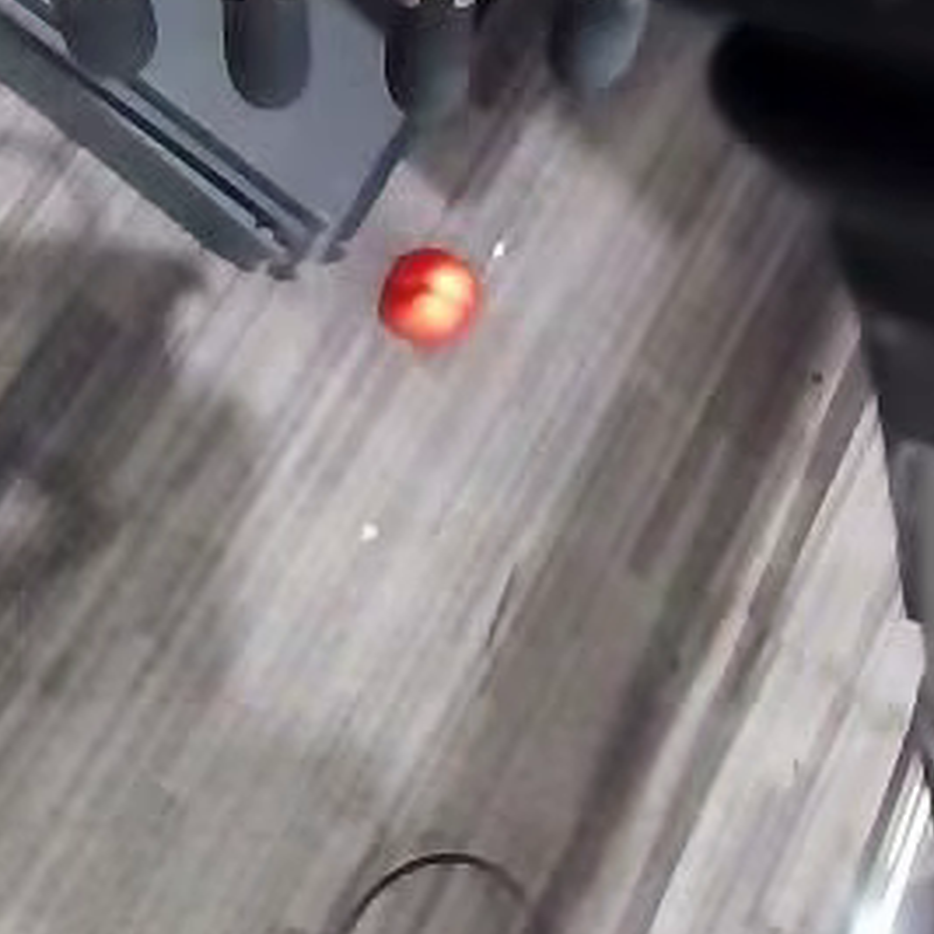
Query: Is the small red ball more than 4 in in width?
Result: nope
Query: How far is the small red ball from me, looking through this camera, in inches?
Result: The small red ball lies at roughly 25.4 in from the camera.
